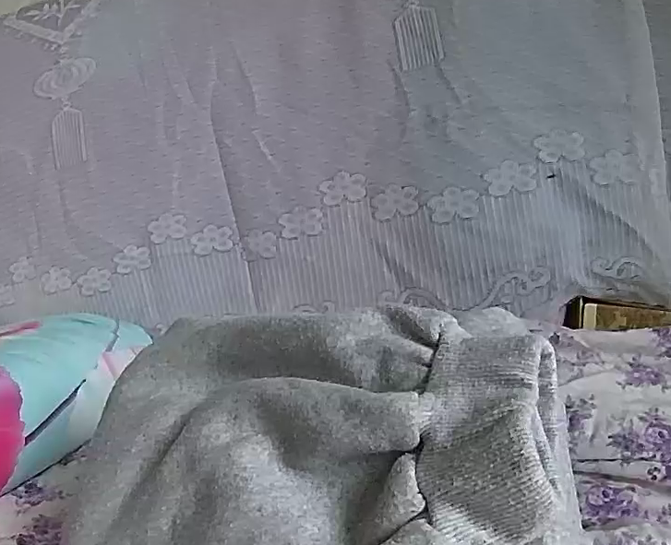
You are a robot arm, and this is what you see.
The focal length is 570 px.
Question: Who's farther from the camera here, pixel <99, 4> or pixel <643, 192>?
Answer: Pixel <99, 4>

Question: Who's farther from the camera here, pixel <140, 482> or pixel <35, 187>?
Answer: Pixel <35, 187>

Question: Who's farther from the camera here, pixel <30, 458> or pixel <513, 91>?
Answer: Pixel <513, 91>

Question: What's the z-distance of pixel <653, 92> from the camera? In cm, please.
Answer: Around 49 centimetres

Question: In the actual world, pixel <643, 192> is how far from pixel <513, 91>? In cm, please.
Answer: Around 16 centimetres

